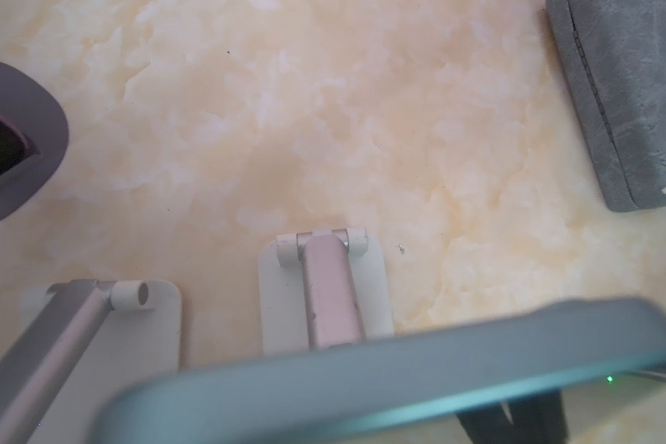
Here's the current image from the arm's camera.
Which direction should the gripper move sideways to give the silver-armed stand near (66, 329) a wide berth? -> right
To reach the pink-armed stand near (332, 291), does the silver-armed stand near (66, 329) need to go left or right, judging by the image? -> right
